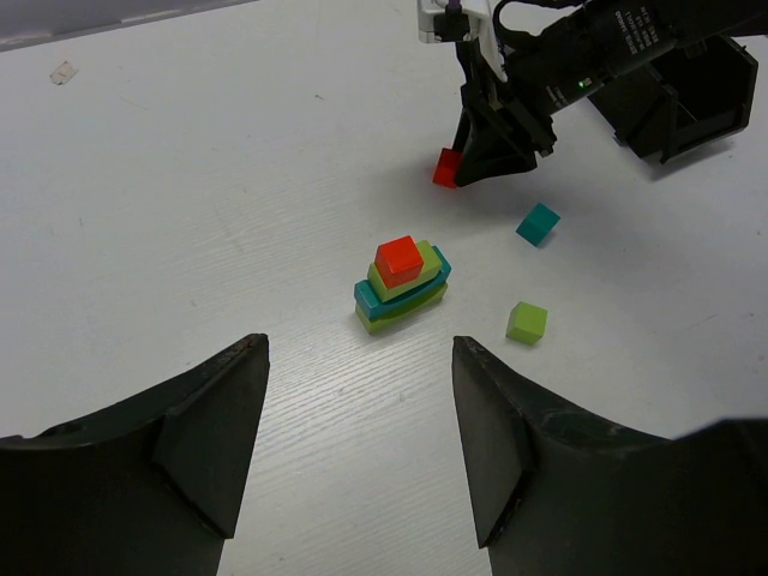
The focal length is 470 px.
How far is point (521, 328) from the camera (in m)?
0.39
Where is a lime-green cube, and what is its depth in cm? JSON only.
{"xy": [526, 324], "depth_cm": 39.0}
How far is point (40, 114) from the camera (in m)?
0.47
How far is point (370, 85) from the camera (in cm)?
51.6
